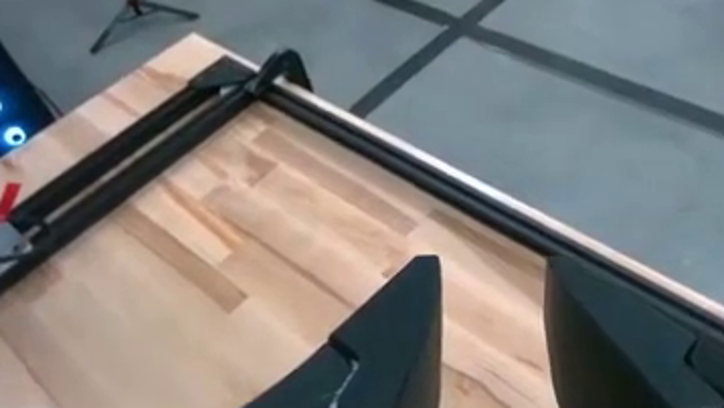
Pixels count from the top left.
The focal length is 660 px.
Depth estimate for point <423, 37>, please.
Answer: about 228.0 centimeters
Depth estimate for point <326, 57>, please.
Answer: about 230.6 centimeters
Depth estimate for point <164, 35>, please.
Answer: about 258.4 centimeters
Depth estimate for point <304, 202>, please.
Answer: about 67.7 centimeters
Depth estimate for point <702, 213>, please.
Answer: about 159.5 centimeters
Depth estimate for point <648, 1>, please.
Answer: about 218.0 centimeters
